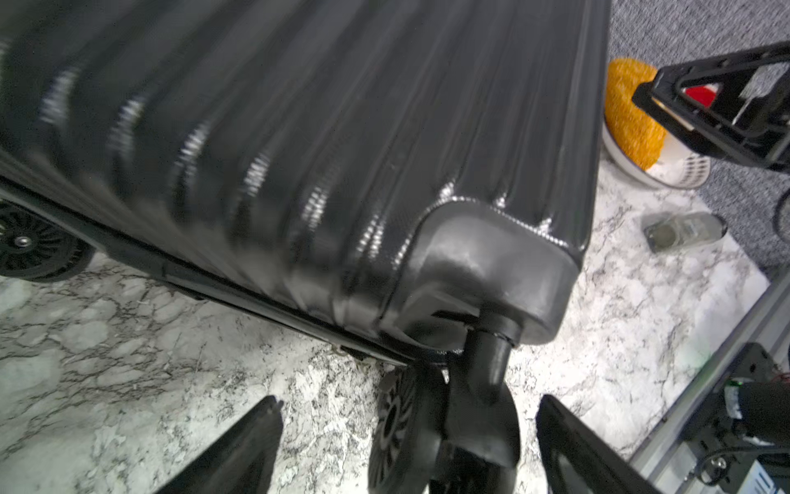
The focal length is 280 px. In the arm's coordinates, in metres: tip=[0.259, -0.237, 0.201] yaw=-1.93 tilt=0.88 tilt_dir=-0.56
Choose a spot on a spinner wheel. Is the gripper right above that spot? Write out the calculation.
Spinner wheel: at (402, 431)
Going straight down, the gripper lands at: (401, 406)
Gap right in the image: about 0.001 m
Gap up in the image: about -0.007 m
Image right, in the arm's axes = (cos(yaw), sin(yaw)) = (cos(-1.93), sin(-1.93)) = (-0.352, -0.936)
Image up, in the arm's axes = (-sin(yaw), cos(yaw)) = (0.936, -0.352)
Move = gap right * image right + gap up * image up = 0.001 * (-0.352, -0.936) + (-0.007) * (0.936, -0.352) = (-0.007, 0.002) m
New position = tip + move = (0.259, -0.237) + (-0.007, 0.002) = (0.252, -0.235) m
Distance to move = sqrt((-0.007)^2 + 0.002^2) = 0.007 m
Lined up (within 0.02 m)? 0.007 < 0.02, so yes
